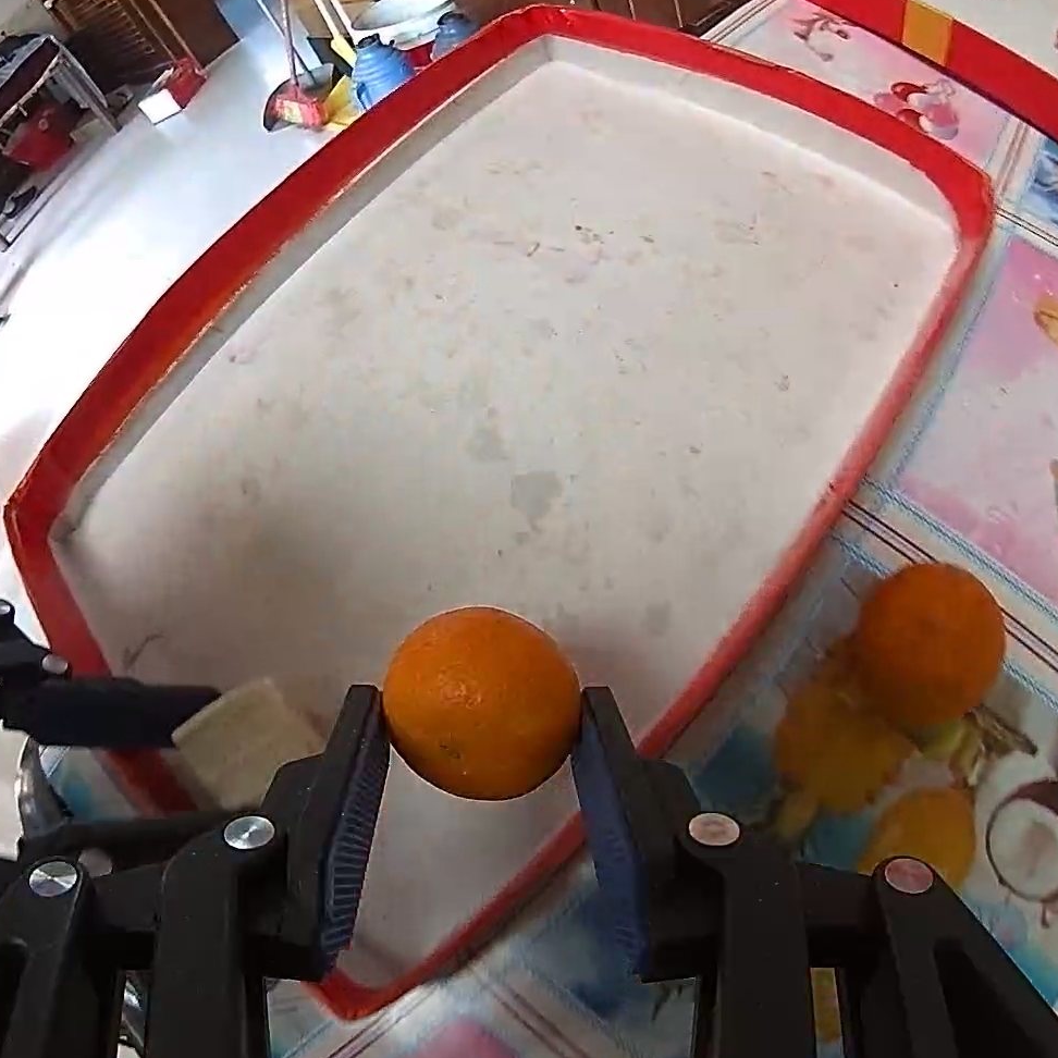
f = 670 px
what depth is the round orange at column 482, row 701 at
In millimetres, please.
Roughly 105 mm.
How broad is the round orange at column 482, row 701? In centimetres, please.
Roughly 3.4 cm.
